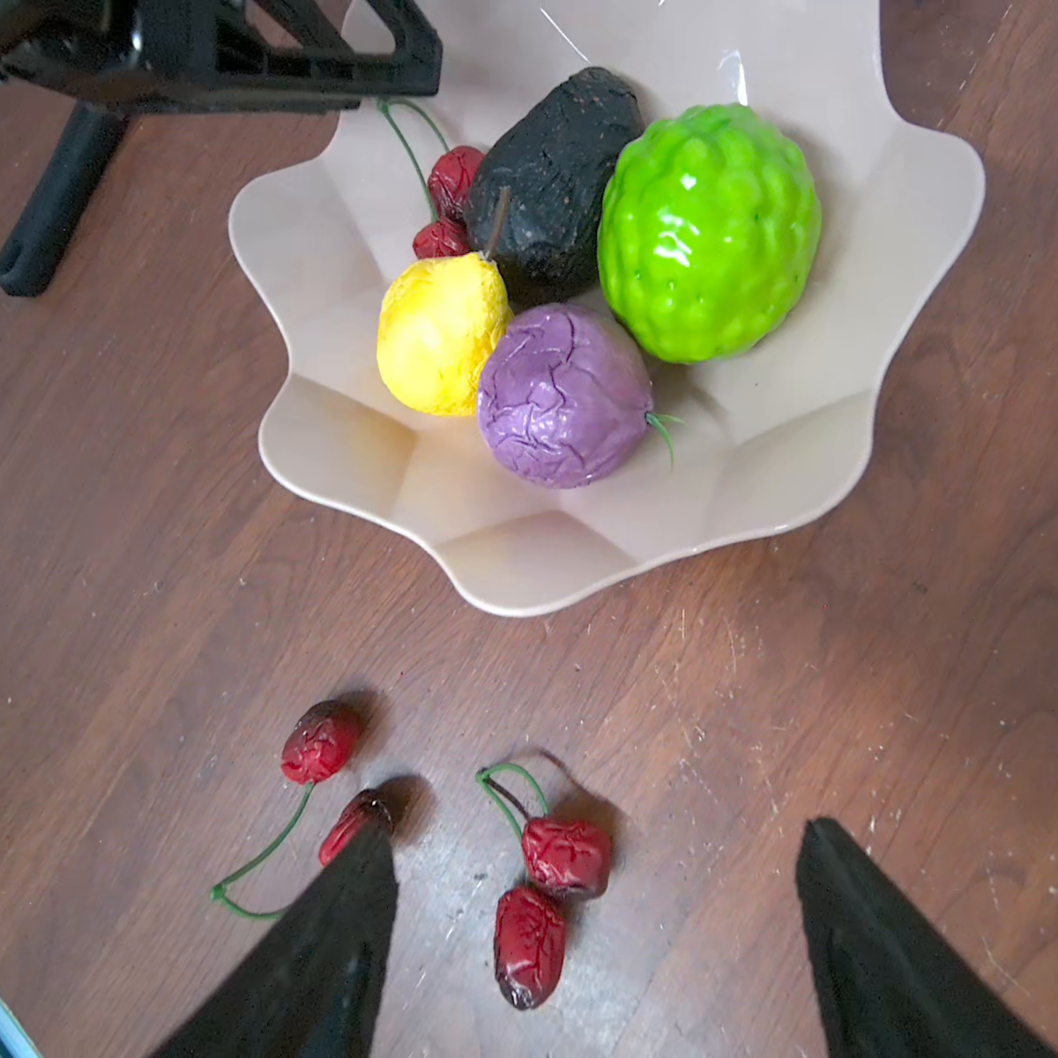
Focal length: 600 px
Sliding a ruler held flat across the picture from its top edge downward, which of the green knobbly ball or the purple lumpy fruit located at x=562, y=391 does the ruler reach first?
The green knobbly ball.
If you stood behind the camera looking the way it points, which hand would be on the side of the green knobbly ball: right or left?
Right.
